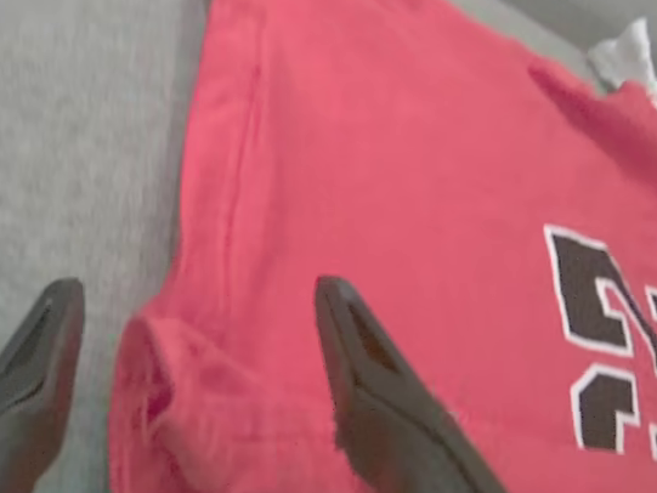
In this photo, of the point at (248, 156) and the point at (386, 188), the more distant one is the point at (386, 188).
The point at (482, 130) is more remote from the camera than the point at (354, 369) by 5.8 inches.
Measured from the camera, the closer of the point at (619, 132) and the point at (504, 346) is the point at (504, 346).
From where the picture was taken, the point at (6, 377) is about 2.9 inches away.
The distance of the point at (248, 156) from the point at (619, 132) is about 7.9 inches.
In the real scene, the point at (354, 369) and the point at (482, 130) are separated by 6.6 inches, point to point.
